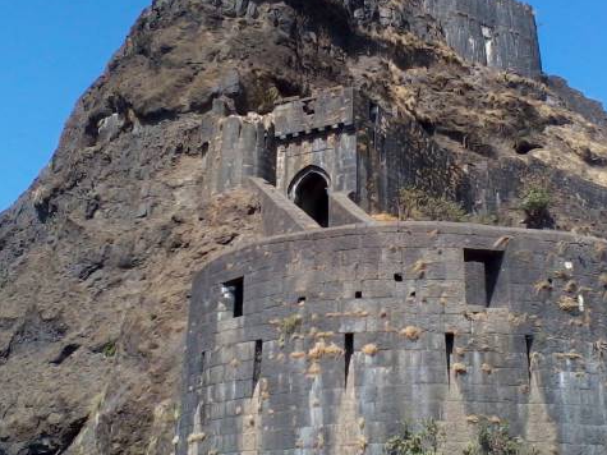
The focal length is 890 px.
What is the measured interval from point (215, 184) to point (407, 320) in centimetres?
1094

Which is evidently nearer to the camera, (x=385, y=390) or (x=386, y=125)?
(x=385, y=390)

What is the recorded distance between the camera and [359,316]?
14170 mm

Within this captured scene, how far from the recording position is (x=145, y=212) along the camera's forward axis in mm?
25387

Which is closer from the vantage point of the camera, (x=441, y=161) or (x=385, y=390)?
(x=385, y=390)

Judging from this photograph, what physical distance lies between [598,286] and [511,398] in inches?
108

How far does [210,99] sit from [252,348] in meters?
12.9

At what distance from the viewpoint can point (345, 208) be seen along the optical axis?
21.0 m

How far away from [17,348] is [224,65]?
10641 millimetres

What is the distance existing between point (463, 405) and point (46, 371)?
15.0m

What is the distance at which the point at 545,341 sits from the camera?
14214 millimetres

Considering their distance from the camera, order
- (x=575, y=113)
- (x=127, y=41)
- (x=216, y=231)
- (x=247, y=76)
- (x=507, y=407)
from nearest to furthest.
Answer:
(x=507, y=407), (x=216, y=231), (x=247, y=76), (x=127, y=41), (x=575, y=113)

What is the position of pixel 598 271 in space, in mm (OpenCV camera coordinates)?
(5044, 753, 15114)

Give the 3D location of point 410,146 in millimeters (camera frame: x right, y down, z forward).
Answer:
(3276, -2477, 27020)

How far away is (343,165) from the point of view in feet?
77.9

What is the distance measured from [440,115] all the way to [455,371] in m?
24.6

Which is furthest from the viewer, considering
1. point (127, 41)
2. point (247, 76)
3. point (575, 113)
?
point (575, 113)

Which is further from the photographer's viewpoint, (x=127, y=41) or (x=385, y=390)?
(x=127, y=41)

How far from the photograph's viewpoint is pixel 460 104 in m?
38.6

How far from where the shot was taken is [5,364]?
88.8ft

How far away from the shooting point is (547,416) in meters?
13.7

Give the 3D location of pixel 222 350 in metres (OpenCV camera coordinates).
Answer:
(-1.39, 2.14, 15.46)

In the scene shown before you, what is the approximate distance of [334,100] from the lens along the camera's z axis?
2432cm
